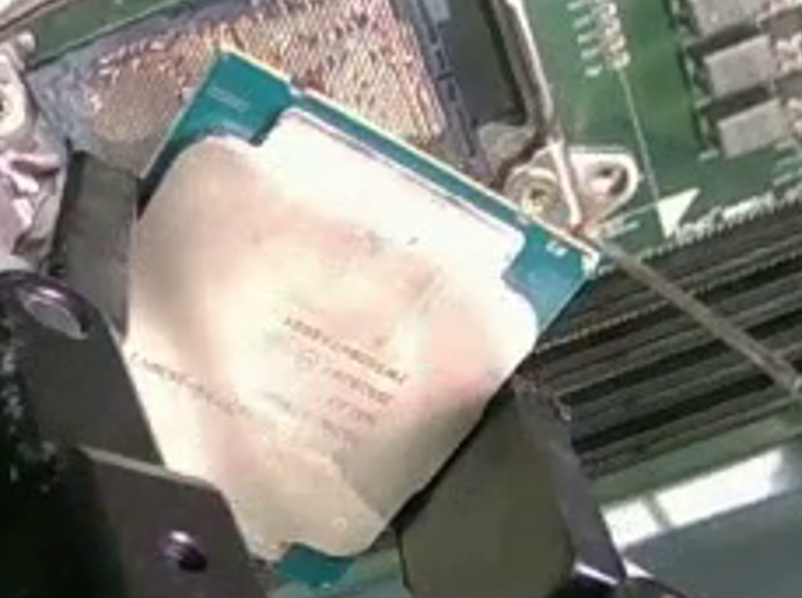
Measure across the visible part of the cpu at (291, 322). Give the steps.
Real size ≈ 4.2 cm
Edge pixels: (135, 231), (470, 426)
Size in pixels = sqrt((470 - 135)^2 + (426 - 231)^2) = 388 px
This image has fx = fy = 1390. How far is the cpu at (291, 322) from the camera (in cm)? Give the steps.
Depth = focal length * real size / size in pixels = 1390 * 4.2 / 388 = 15.0 cm
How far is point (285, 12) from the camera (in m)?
0.204
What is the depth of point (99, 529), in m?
0.085
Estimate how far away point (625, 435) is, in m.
0.247
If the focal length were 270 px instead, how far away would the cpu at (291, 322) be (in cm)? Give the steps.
Depth = focal length * real size / size in pixels = 270 * 4.2 / 388 = 2.9 cm
